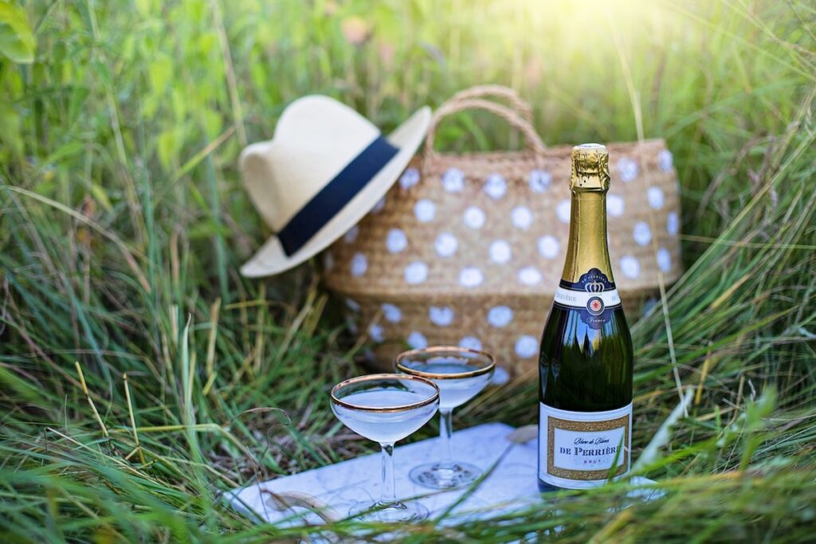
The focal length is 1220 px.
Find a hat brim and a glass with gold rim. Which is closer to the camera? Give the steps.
Hat brim: at (351, 210), depth ≈ 136.9 cm
Glass with gold rim: at (385, 428), depth ≈ 105.8 cm
Depths: 105.8 < 136.9
Answer: glass with gold rim
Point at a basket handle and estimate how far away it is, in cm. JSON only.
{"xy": [488, 107], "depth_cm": 138.4}
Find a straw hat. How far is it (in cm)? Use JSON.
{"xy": [320, 176], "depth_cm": 138.4}
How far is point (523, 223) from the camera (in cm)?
135.9
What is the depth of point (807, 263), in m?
1.23
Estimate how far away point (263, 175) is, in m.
1.42
